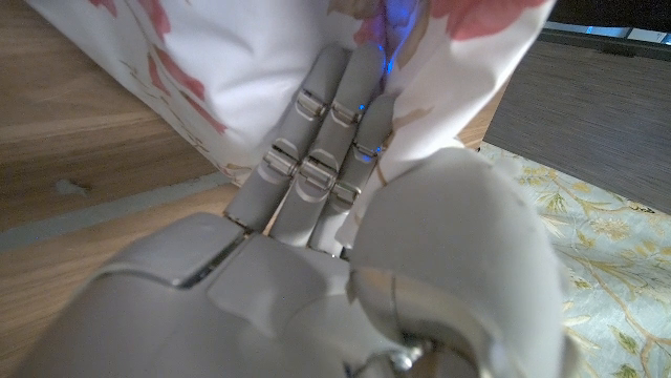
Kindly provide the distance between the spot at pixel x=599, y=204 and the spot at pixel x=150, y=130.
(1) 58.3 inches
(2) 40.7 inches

2

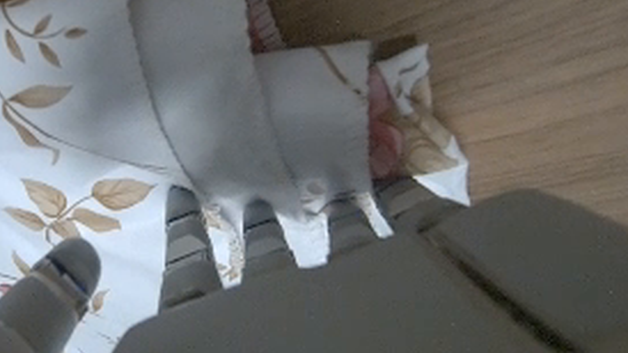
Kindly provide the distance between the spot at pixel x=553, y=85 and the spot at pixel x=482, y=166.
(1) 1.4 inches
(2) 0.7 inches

1

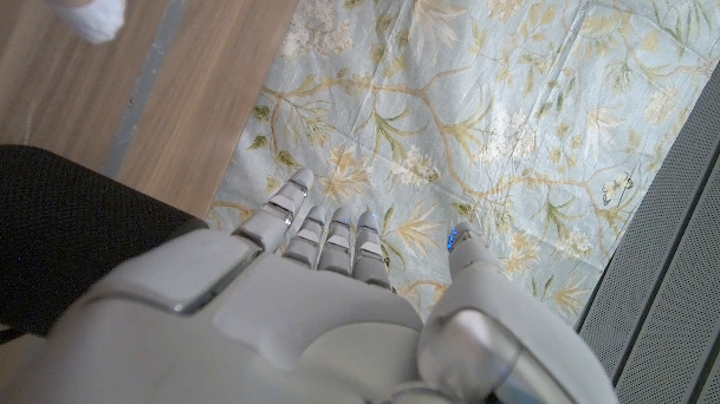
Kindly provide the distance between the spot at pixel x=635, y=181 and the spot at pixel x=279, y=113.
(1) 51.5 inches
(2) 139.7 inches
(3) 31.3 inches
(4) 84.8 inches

3

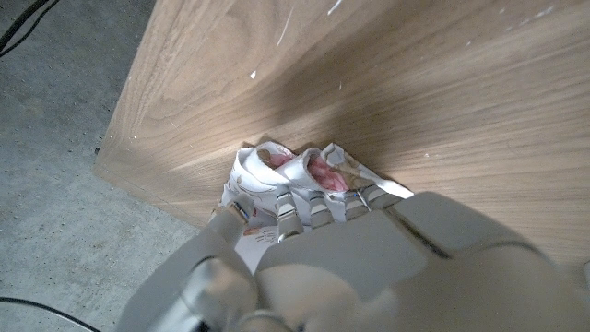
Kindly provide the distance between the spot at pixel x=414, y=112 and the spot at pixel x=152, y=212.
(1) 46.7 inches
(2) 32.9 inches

1

